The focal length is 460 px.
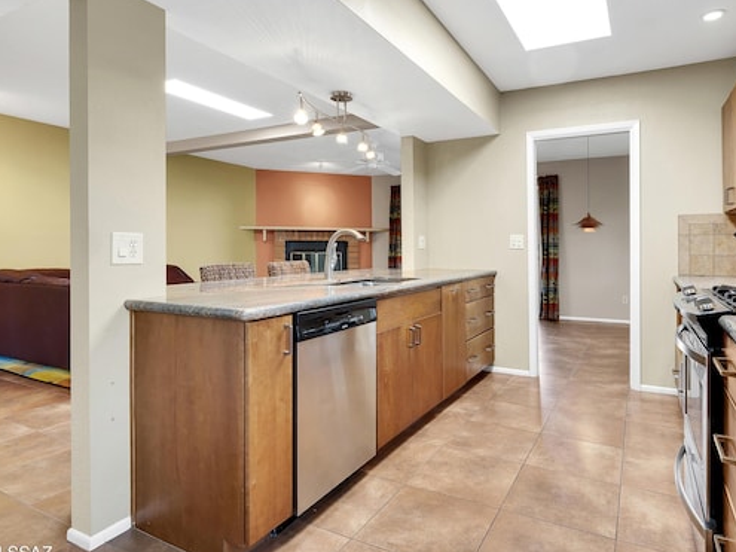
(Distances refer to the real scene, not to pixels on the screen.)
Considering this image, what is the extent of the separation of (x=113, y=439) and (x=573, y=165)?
21.7ft

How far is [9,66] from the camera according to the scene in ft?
11.8

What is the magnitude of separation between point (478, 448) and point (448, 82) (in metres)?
2.13

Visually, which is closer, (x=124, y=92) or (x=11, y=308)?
(x=124, y=92)

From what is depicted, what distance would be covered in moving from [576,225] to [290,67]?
531cm

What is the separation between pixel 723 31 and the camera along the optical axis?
2.65 metres

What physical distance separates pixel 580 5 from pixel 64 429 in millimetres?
3804

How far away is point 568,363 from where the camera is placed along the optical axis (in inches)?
164

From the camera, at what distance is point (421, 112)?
3.28 meters

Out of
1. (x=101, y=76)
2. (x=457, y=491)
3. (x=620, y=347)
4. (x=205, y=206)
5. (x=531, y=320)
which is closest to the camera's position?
(x=101, y=76)

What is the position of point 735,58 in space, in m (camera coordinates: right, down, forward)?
(2.52, -1.49, 2.97)

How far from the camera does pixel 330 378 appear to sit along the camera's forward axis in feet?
6.38

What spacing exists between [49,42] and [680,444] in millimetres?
4538

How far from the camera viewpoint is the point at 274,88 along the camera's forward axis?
3.83m

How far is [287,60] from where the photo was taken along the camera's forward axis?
2.44m

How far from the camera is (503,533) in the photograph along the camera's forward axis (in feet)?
5.68

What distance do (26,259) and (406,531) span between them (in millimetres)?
5207

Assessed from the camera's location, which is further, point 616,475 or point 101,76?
point 616,475

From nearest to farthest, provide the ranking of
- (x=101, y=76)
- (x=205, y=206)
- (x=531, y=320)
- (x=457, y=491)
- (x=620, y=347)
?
(x=101, y=76), (x=457, y=491), (x=531, y=320), (x=620, y=347), (x=205, y=206)

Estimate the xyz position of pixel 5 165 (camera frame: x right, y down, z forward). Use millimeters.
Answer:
(-3660, -1123, 4953)

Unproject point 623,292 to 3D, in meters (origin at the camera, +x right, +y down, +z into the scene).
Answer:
(3.59, 0.23, 6.26)

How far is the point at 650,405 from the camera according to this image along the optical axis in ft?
9.90

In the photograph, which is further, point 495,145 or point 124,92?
point 495,145
